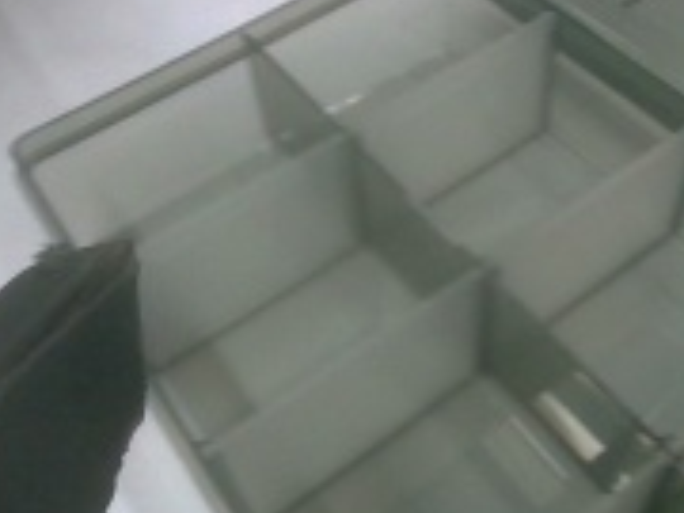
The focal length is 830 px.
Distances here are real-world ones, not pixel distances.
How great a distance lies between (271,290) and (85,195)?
5.4 centimetres

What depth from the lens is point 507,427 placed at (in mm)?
182

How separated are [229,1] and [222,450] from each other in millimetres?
188

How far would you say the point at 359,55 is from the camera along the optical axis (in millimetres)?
239

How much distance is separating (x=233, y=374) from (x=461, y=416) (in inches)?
2.18

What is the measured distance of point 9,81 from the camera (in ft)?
0.92

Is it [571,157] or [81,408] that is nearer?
[81,408]

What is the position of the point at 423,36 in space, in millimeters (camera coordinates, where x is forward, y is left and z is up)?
(248, -25, 67)

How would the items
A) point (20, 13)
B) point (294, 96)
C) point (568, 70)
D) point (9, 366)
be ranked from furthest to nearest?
point (20, 13), point (568, 70), point (294, 96), point (9, 366)

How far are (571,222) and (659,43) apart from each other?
11.1 cm

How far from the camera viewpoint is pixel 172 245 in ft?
0.58

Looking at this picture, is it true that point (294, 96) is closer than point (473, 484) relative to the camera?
No

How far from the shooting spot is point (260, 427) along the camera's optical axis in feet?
0.49

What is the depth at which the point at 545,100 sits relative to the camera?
0.731 feet

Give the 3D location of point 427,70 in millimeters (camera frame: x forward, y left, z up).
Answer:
(254, -27, 58)

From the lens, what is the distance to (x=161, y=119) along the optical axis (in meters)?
0.21

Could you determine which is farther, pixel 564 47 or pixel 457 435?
pixel 564 47

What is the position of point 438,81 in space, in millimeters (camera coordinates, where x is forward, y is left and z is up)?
(194, -23, 41)

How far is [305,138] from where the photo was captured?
21.0cm

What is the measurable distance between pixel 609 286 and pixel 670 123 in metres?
0.04

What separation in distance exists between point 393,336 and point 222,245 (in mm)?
51

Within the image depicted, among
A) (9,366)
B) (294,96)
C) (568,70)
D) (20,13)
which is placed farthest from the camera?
(20,13)

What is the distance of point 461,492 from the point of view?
6.92 inches
